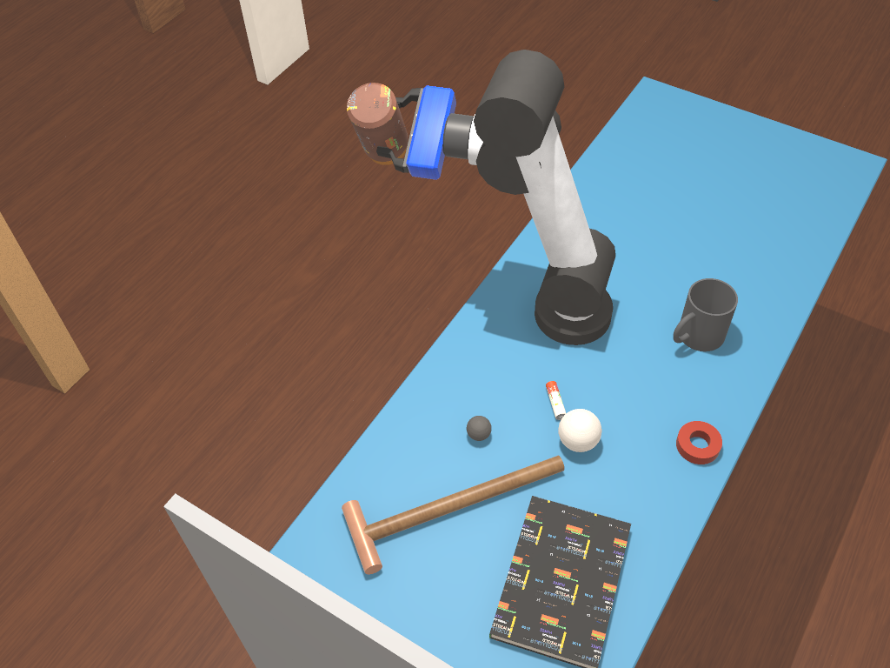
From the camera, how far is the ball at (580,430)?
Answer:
4.6 feet
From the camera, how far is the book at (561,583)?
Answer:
4.3 feet
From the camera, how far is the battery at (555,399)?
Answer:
4.9 feet
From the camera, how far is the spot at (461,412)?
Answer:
4.9 feet
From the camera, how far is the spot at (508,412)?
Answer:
4.9 feet
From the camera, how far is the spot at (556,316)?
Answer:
5.2 feet
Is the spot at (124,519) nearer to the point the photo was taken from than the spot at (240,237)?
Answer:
yes
